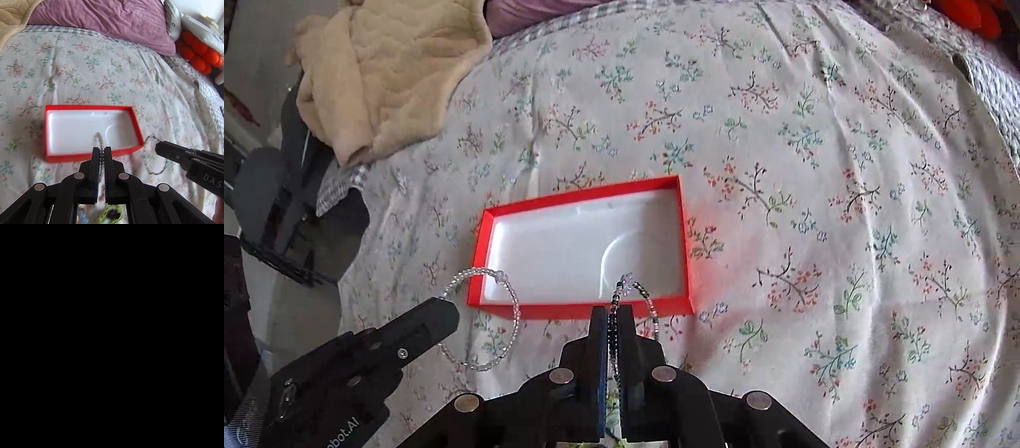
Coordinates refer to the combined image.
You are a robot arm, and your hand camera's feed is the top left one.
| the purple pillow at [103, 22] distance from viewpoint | 18.8 inches |
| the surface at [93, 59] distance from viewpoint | 14.0 inches |
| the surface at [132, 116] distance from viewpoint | 10.8 inches |
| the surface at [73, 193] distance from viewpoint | 2.4 inches |
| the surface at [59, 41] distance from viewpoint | 13.3 inches |
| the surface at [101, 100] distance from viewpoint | 12.7 inches |
